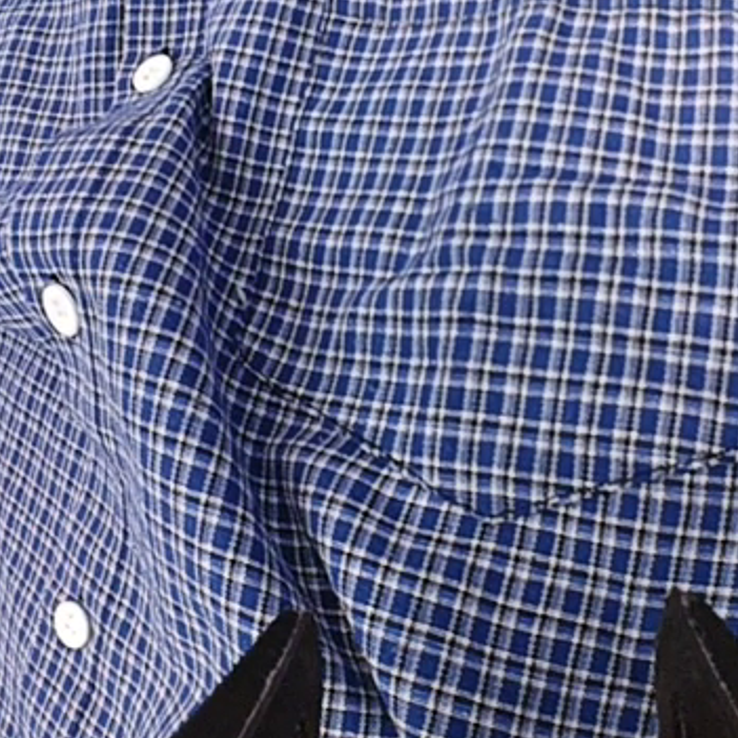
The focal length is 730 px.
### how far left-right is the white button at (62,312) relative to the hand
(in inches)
left 3.8

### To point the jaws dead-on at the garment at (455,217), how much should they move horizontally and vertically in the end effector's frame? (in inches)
left 0.2; up 1.3

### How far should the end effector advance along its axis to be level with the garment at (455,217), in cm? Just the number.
7.6

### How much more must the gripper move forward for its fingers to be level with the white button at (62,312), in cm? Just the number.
6.9

